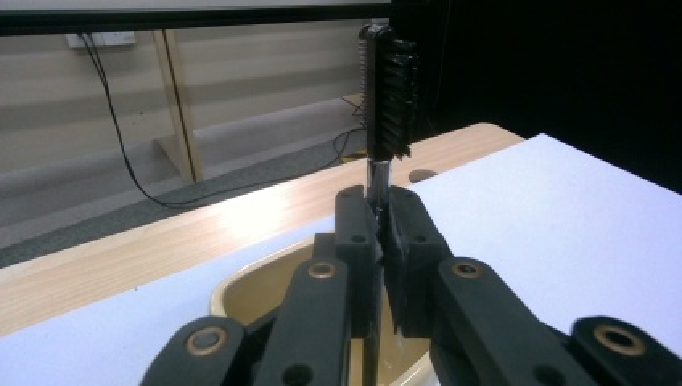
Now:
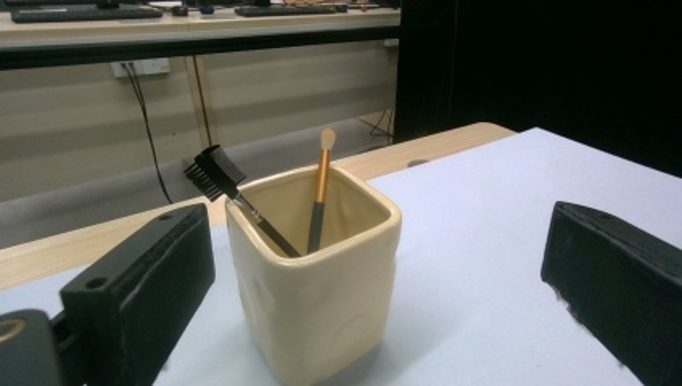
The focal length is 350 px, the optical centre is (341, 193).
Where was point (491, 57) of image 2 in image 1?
[484, 42]
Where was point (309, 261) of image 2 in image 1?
out of view
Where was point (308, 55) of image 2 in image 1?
[290, 30]
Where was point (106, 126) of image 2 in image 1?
[62, 102]
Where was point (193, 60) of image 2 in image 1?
[162, 31]
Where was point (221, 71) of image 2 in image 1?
[194, 44]
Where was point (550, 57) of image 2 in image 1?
[547, 47]
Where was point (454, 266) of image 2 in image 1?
hidden
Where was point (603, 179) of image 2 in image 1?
[620, 201]
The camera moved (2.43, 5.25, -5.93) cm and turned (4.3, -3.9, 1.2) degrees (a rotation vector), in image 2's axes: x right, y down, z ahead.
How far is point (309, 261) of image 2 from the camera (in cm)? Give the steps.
Same point in image 1: out of view, so can't triangulate
Depth by eye ≈ 16.0 cm
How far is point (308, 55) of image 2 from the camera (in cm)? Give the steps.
Same point in image 1: (290, 30)
Lens distortion: small
Without the rotation = (290, 30) rotated by (-4.3, 3.9, -1.2) degrees = (312, 63)
Parallax in y = 63 - 55 = 8 px, too small to triangulate
Depth by eye ≈ 152.5 cm
